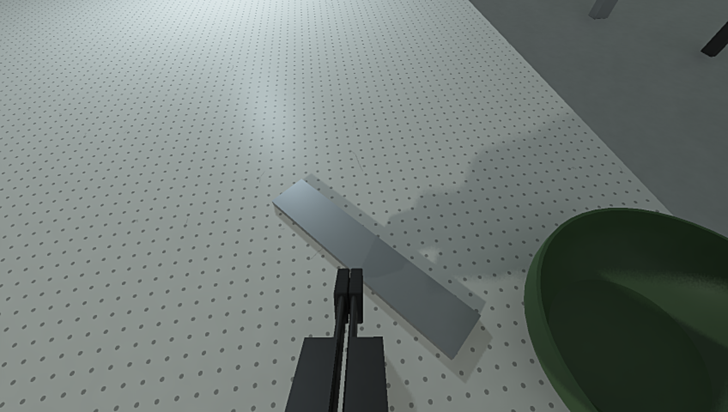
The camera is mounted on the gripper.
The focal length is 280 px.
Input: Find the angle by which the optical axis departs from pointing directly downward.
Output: About 36°.
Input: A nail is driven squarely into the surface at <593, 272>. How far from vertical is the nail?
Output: About 35°.
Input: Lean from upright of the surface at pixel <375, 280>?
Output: About 90°.
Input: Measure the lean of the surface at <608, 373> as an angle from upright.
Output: About 90°.
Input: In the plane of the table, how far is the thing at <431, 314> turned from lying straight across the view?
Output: About 42°.
